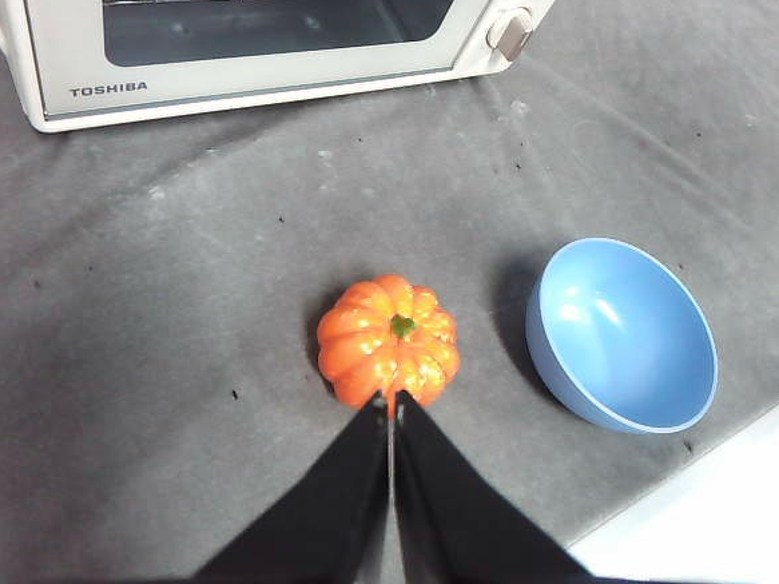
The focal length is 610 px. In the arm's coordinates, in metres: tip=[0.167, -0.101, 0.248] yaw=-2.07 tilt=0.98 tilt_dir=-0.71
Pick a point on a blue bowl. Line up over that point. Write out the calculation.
Blue bowl: at (620, 346)
Where the gripper would land: (256, 567)
Error right in the image ≈ 0.250 m
Error up in the image ≈ 0.156 m
Image right, in the arm's axes = (cos(yaw), sin(yaw)) = (cos(-2.07), sin(-2.07)) = (-0.479, -0.878)
Image up, in the arm's axes = (-sin(yaw), cos(yaw)) = (0.878, -0.479)
Move = error right * image right + error up * image up = 0.250 * (-0.479, -0.878) + 0.156 * (0.878, -0.479) = (0.017, -0.294) m
Goal = tip + move = (0.167, -0.101) + (0.017, -0.294) = (0.184, -0.395) m
Distance to move = sqrt(0.017^2 + (-0.294)^2) = 0.294 m
Lined up before the move (within 0.02 m)? 0.294 >= 0.02, so no
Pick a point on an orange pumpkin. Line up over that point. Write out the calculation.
Orange pumpkin: at (386, 337)
Where the gripper would land: (256, 567)
Error right in the image ≈ 0.054 m
Error up in the image ≈ 0.112 m
Image right, in the arm's axes = (cos(yaw), sin(yaw)) = (cos(-2.07), sin(-2.07)) = (-0.479, -0.878)
Image up, in the arm's axes = (-sin(yaw), cos(yaw)) = (0.878, -0.479)
Move = error right * image right + error up * image up = 0.054 * (-0.479, -0.878) + 0.112 * (0.878, -0.479) = (0.072, -0.101) m
Goal = tip + move = (0.167, -0.101) + (0.072, -0.101) = (0.239, -0.202) m
Distance to move = sqrt(0.072^2 + (-0.101)^2) = 0.124 m
Lined up before the move (within 0.02 m)? 0.124 >= 0.02, so no
